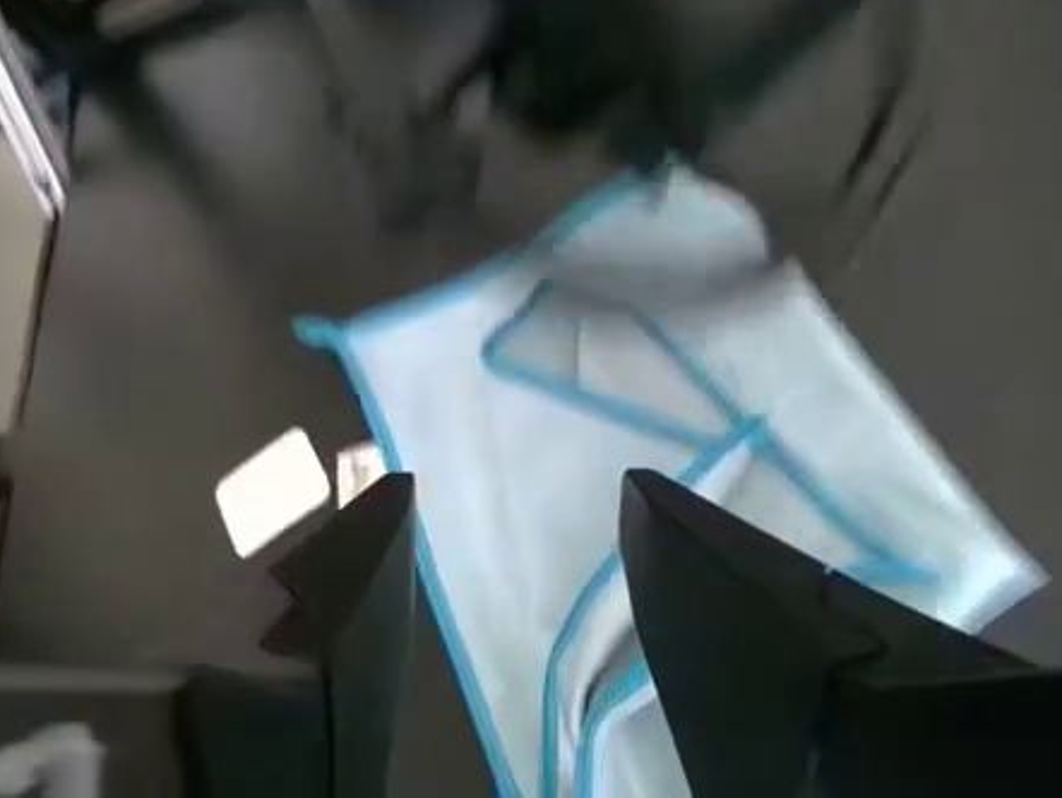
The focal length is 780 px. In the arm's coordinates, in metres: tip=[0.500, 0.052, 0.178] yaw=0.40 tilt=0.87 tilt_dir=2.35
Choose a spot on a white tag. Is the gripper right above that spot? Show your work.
White tag: pixel (275, 489)
Spot straight below the gripper: (686, 629)
Gap right in the picture ≈ -0.161 m
Gap up in the picture ≈ 0.063 m
Picture right, in the arm's axes = (cos(yaw), sin(yaw)) = (cos(0.40), sin(0.40)) = (0.921, 0.389)
Picture up, in the arm's axes = (-sin(yaw), cos(yaw)) = (-0.389, 0.921)
Move = gap right × picture right + gap up × picture up = -0.161 × (0.921, 0.389) + 0.063 × (-0.389, 0.921) = (-0.173, -0.005) m
Target = tip + move = (0.500, 0.052) + (-0.173, -0.005) = (0.327, 0.047) m
Distance to move = √((-0.173)² + (-0.005)²) = 0.173 m
Lined up (within 0.02 m)? 0.173 ≥ 0.02, so no
